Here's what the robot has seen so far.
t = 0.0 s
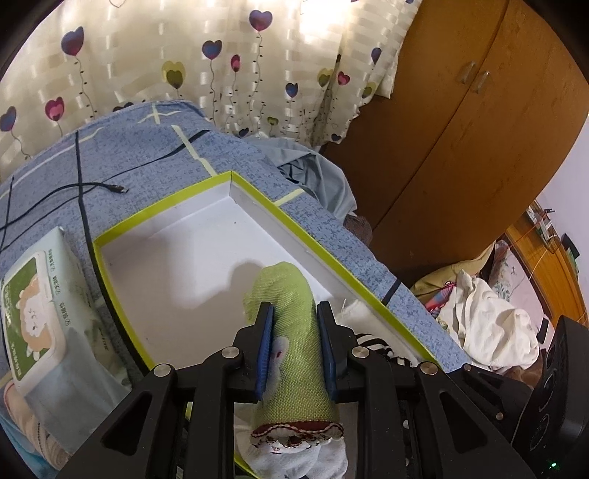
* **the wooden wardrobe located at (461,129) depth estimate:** 50.7 centimetres.
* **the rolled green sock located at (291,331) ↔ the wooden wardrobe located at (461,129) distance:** 80.1 centimetres.
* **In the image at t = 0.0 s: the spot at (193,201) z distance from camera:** 19.8 centimetres.
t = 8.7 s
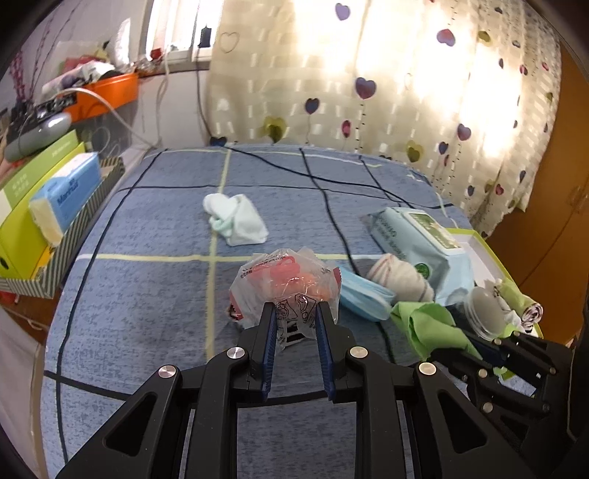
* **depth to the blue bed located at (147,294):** 19.1 centimetres.
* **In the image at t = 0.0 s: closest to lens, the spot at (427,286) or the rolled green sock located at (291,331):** The rolled green sock located at (291,331).
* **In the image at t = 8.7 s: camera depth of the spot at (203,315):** 19.3 centimetres.
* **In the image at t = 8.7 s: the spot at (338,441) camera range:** 13.2 centimetres.
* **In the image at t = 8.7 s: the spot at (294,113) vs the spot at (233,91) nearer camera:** The spot at (233,91).
